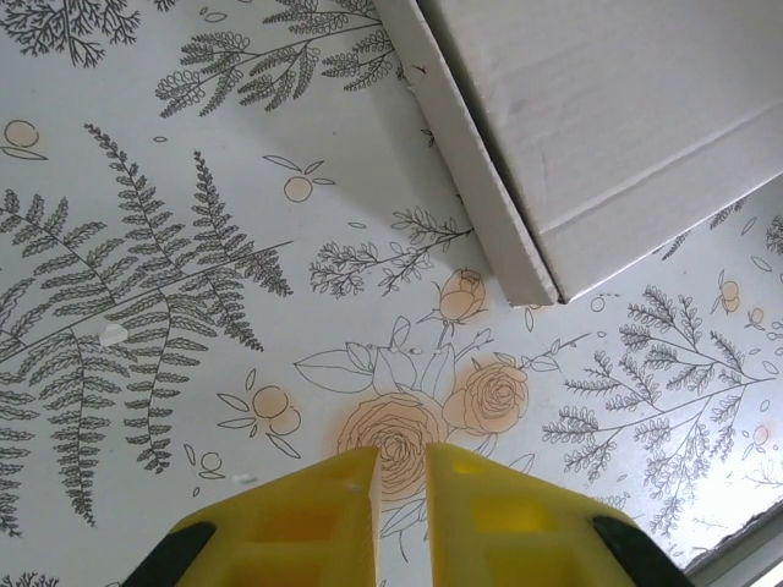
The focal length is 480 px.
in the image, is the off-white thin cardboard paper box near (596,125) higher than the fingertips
Yes.

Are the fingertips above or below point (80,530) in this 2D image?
The fingertips appear above point (80,530) in the 2D image.

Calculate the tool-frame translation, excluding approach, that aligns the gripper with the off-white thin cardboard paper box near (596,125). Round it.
The in-plane displacement from the gripper axis to the off-white thin cardboard paper box near (596,125) amounts to 6 cm to the right and 6 cm up.

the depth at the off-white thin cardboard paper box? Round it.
The camera is separated from the off-white thin cardboard paper box by 14 cm.

